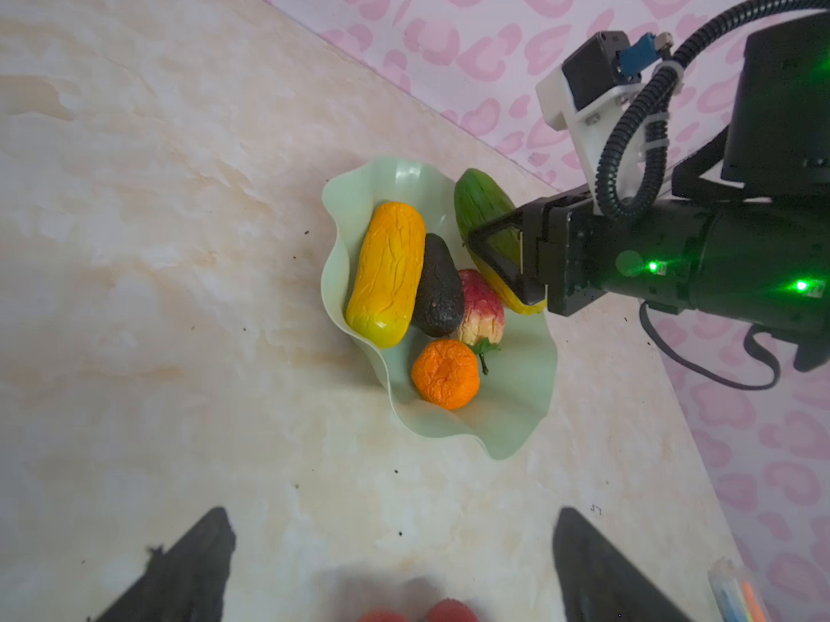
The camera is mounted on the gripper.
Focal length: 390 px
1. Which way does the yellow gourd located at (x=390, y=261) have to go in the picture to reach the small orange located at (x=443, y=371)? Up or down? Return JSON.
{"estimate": "down"}
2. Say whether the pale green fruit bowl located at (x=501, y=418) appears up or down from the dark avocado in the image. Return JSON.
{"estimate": "down"}
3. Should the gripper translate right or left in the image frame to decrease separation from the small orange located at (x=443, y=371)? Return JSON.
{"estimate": "right"}
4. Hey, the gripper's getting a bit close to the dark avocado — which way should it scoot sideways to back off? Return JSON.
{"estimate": "left"}
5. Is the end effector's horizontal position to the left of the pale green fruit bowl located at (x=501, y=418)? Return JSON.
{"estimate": true}
